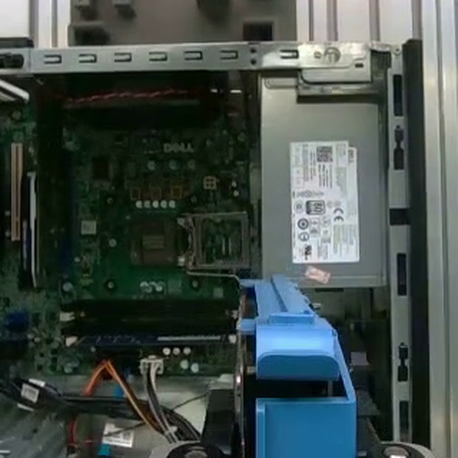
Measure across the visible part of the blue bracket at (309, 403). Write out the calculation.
Actual span: about 2.2 cm
Edge pixels: (255, 408), (354, 399)
Span in pixels = sqrt((354 - 255)^2 + (408 - 399)^2) = 99 px
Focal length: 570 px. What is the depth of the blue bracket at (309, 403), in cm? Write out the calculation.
Distance from the camera = focal length * actual span / span in pixels = 570 * 2.2 / 99 = 12.7 cm
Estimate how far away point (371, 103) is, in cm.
36.6
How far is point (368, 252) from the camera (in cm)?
36.3
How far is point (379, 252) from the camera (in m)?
0.36
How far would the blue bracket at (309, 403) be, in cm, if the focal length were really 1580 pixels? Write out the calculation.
Distance from the camera = focal length * actual span / span in pixels = 1580 * 2.2 / 99 = 35.1 cm
